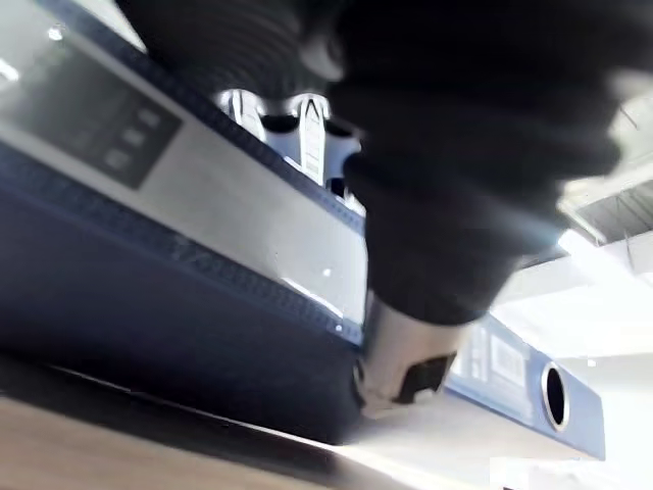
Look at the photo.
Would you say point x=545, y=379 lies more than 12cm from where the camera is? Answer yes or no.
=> Yes.
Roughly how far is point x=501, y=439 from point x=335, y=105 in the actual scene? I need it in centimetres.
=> 17.3cm.
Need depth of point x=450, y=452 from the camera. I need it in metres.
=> 0.173m.
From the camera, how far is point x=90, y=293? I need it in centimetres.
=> 7.5cm.
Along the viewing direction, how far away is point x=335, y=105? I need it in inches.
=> 2.2in.
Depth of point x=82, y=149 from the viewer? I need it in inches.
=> 2.4in.
